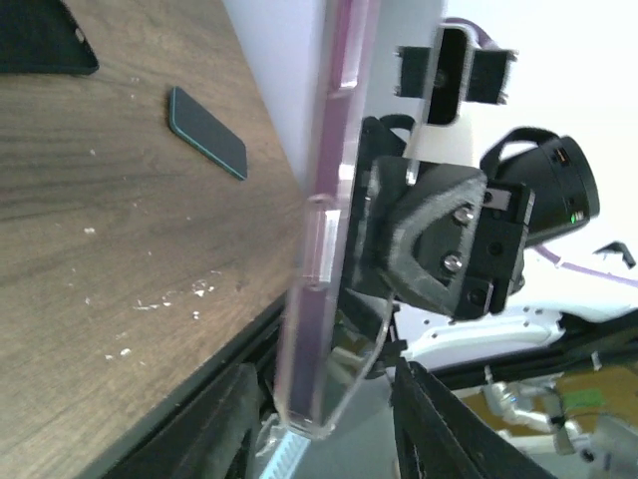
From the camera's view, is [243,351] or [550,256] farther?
[243,351]

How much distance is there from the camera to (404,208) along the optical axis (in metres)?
0.129

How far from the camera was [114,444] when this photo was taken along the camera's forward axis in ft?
0.934

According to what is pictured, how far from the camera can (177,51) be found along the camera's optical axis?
1.750ft

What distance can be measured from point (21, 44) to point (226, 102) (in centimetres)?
31.5

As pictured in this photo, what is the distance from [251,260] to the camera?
52.9 centimetres

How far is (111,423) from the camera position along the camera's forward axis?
0.288 m

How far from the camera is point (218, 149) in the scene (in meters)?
0.532

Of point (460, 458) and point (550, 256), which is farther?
point (550, 256)

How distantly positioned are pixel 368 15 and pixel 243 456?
0.320ft

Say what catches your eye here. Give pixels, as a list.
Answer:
- clear case [317,250]

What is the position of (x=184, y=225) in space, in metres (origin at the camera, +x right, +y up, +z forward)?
(-0.153, 0.020, 0.433)

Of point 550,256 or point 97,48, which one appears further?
point 97,48

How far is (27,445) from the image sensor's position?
238 millimetres

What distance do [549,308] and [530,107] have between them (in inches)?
15.85

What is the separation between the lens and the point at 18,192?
282mm

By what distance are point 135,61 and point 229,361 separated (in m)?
0.359

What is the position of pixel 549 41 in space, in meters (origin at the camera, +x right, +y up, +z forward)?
(0.375, 0.333, 0.638)
